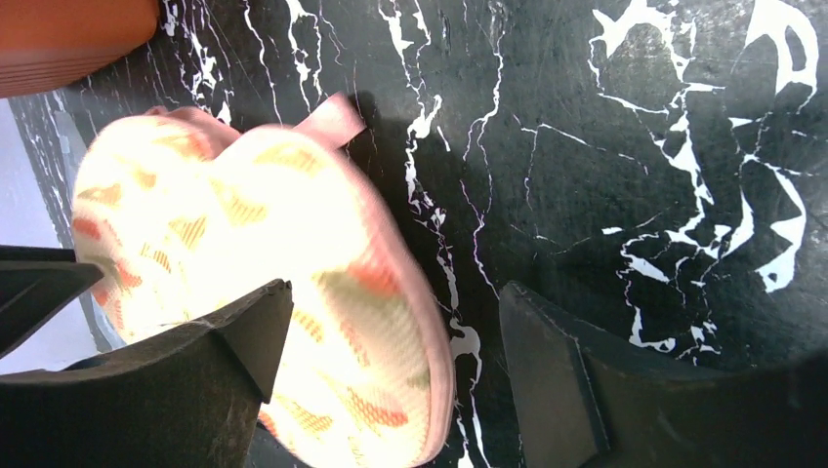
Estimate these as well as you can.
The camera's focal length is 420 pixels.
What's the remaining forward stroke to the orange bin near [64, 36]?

roughly 17.1 centimetres

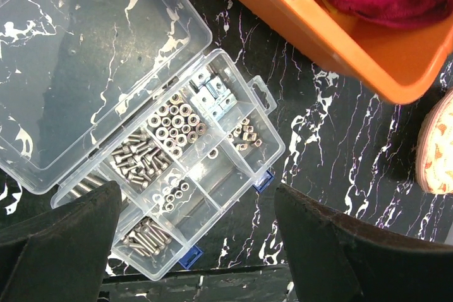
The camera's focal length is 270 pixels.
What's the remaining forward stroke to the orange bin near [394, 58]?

roughly 17.6 centimetres

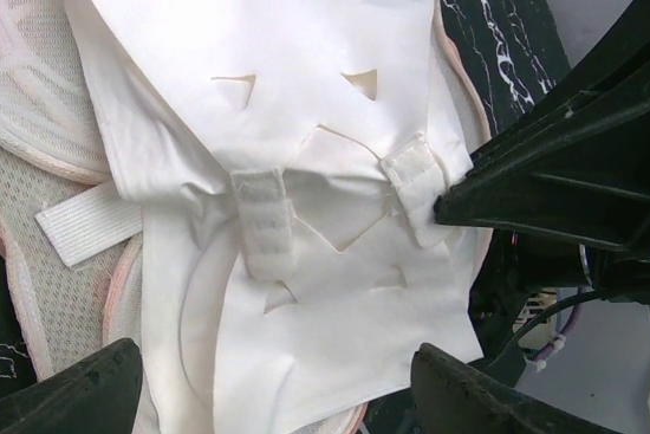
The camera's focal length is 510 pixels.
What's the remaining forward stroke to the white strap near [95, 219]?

roughly 5.9 centimetres

